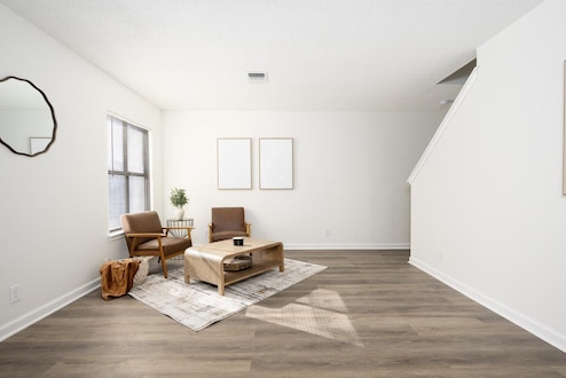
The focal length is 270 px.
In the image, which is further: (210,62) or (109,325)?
(210,62)

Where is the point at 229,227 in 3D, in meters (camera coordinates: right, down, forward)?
(-0.96, 0.69, 4.78)

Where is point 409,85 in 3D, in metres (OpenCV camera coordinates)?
(1.83, -1.50, 3.89)

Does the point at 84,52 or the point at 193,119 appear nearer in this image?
the point at 84,52

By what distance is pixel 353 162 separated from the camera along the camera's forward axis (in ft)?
17.1

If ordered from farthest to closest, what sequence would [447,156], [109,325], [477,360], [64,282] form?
[447,156], [64,282], [109,325], [477,360]

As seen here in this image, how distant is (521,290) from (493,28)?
237 cm

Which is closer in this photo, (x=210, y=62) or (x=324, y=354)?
(x=324, y=354)

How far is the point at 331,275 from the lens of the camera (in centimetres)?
356

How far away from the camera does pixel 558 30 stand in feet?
6.62

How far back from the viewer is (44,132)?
2.50 meters

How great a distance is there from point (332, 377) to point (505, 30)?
328 cm

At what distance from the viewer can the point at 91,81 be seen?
314 cm

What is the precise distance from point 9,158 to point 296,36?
2691 mm

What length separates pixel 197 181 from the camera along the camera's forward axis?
5129 millimetres

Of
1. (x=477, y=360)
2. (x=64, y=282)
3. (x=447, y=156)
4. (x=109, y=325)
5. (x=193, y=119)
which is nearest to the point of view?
(x=477, y=360)

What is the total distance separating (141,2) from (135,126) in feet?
8.81

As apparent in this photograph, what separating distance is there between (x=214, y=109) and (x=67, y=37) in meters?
2.54

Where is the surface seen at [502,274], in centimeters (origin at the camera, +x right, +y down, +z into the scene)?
(203, 79, 247)

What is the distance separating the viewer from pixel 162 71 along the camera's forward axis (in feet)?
11.0

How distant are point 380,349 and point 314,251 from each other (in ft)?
10.1

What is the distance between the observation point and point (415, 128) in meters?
5.25

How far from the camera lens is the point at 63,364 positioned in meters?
1.75
